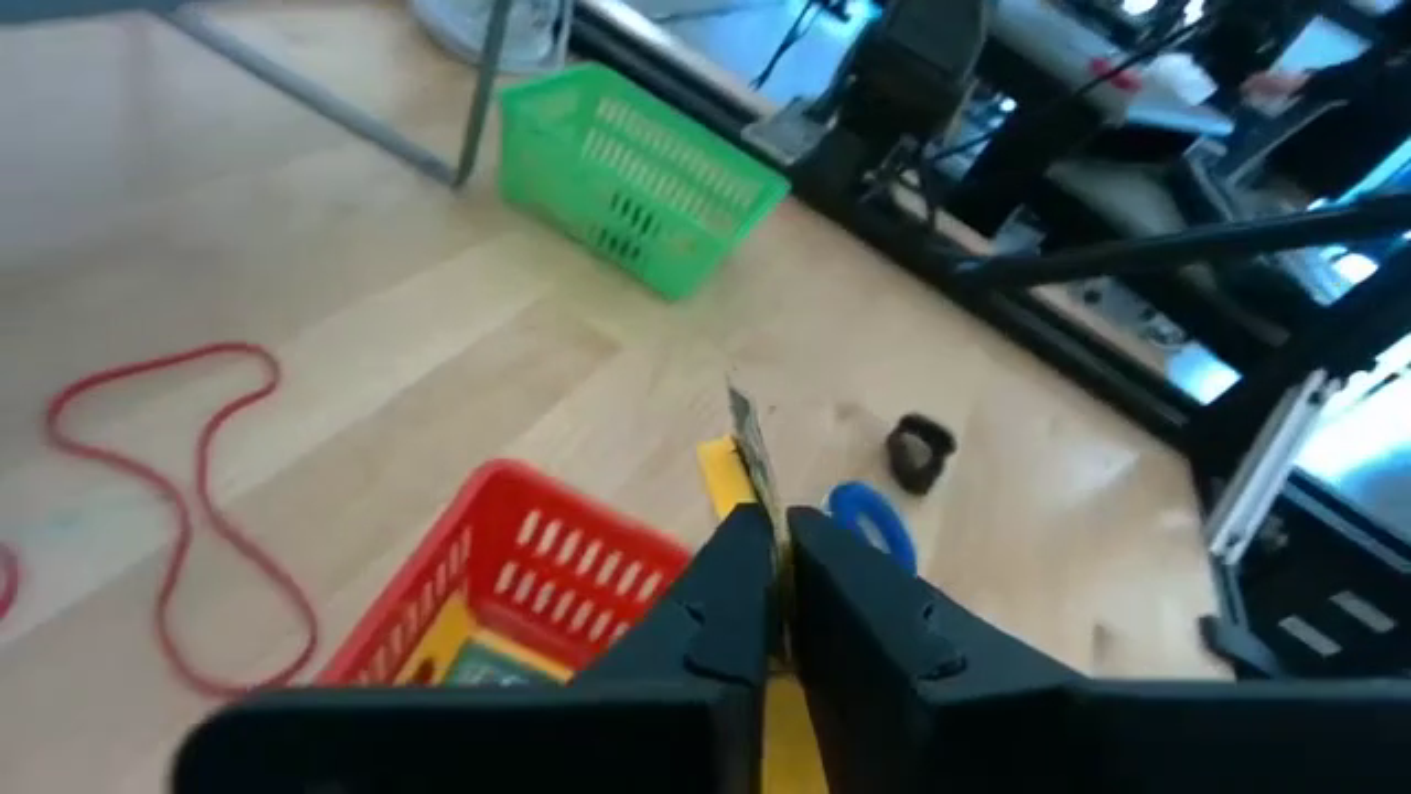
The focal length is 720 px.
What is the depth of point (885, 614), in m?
0.070
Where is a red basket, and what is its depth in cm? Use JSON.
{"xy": [561, 570], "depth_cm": 22.3}
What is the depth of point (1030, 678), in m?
0.058
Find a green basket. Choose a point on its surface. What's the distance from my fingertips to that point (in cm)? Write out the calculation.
Where the fingertips would meet: at (778, 529), depth ≈ 11.0 cm
Green basket: at (649, 162), depth ≈ 46.8 cm
Forward = object depth − fingertip depth = 46.8 − 11.0 = 35.8 cm
Right of the fingertips ≈ -5.1 cm
Down from the fingertips ≈ -17.8 cm
Straight-line distance = √(forward² + right² + down²) = √(35.8² + (-5.1)² + (-17.8)²) = 40.3 cm
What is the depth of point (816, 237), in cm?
55.3
